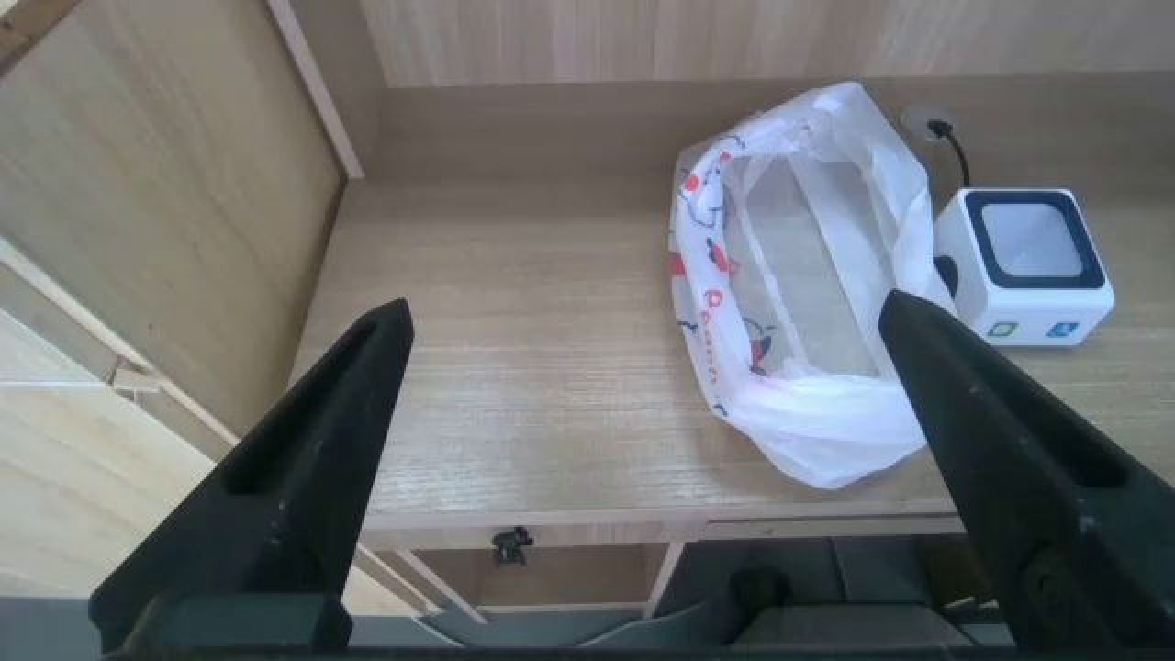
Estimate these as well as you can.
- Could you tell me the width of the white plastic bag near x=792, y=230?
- Approximately 0.200 m.
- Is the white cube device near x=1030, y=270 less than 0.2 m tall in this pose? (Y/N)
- Y.
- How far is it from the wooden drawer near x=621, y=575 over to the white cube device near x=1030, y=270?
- Approximately 0.717 m.
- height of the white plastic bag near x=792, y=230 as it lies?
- Approximately 0.094 m.
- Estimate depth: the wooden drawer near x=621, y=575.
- Approximately 0.965 m.
